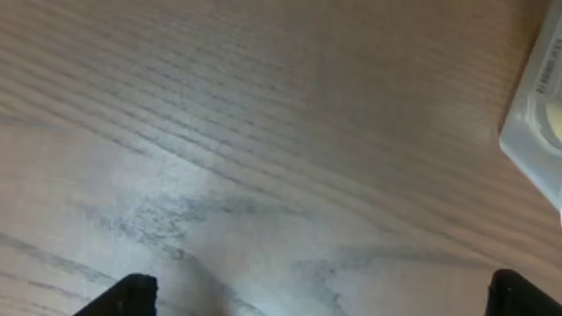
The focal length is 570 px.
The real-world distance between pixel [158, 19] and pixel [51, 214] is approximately 0.12 m.
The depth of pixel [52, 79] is 0.28 m.
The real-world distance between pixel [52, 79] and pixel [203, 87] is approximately 0.07 m.
